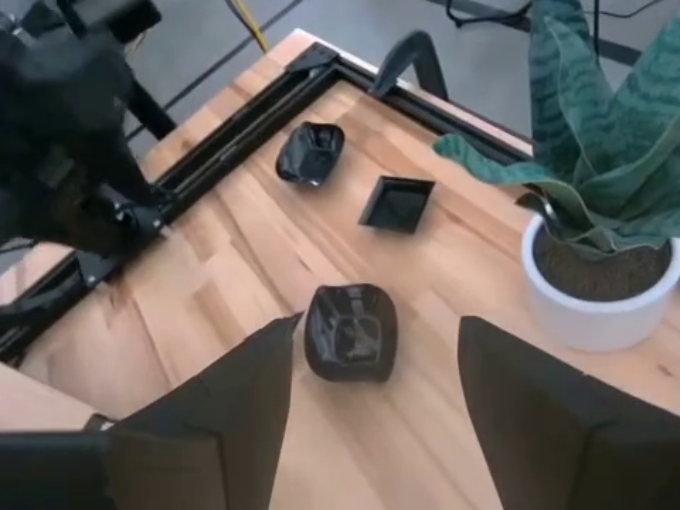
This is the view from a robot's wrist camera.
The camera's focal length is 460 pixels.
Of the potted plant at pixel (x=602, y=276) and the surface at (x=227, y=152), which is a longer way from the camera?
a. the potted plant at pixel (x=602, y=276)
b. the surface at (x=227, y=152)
b.
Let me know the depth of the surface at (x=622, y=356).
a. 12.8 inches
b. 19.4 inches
a.
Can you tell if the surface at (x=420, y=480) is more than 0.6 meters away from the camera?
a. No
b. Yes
a.
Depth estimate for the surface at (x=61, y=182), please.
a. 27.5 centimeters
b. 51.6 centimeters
a.
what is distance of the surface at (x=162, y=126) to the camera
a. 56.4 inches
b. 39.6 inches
a.
